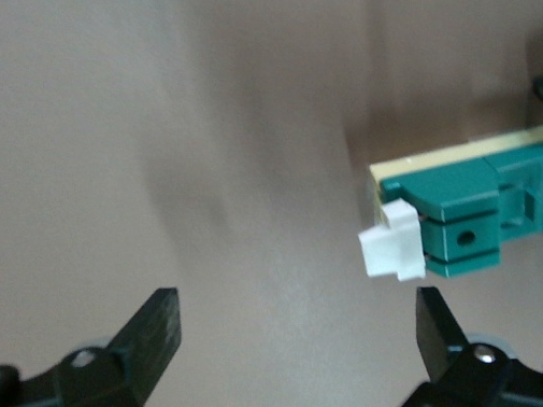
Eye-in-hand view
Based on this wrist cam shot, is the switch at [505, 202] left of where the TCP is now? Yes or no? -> No.
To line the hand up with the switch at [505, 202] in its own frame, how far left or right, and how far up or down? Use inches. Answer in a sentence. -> The sideways and vertical offset from the gripper's axis to the switch at [505, 202] is 3.8 in right and 1.2 in up.
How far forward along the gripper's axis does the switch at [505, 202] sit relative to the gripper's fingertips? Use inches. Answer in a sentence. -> The approach depth from the fingertips to the switch at [505, 202] is about 1.4 in.
